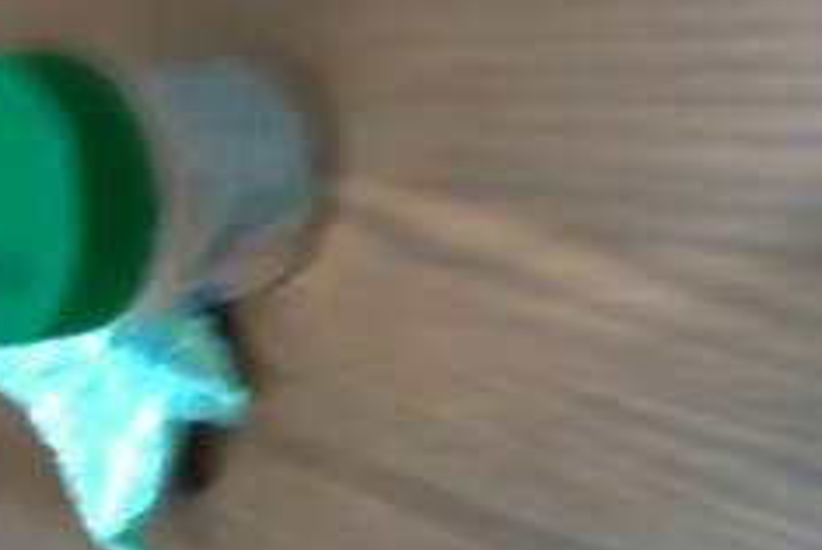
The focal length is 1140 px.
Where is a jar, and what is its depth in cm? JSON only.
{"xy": [110, 194], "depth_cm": 23.3}
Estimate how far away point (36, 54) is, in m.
0.237
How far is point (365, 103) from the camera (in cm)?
28.3
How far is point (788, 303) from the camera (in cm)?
22.6
